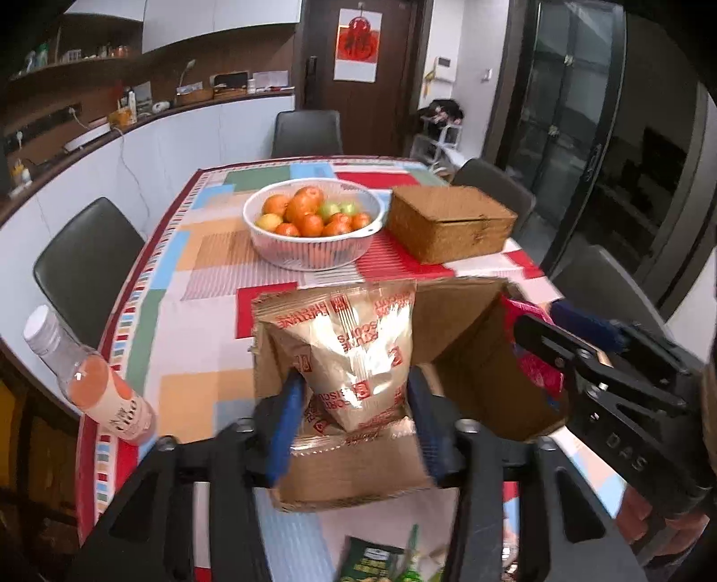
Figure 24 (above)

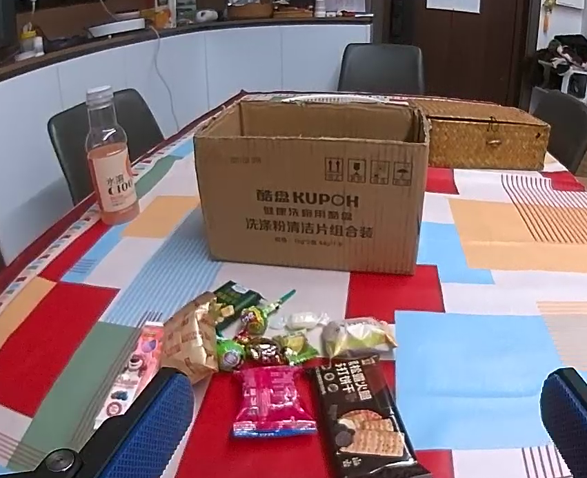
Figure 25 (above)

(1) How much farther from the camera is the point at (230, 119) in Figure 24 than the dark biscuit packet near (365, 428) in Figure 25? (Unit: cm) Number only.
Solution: 104.4
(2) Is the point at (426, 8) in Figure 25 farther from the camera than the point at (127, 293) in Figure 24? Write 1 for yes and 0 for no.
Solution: 1
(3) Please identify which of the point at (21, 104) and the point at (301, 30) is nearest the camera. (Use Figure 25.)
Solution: point at (21, 104)
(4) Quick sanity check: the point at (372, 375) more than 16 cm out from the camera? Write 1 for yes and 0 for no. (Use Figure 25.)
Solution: 1
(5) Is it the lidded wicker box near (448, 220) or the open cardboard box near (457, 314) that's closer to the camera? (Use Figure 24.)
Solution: open cardboard box
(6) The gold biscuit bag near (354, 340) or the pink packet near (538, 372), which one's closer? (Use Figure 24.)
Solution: gold biscuit bag
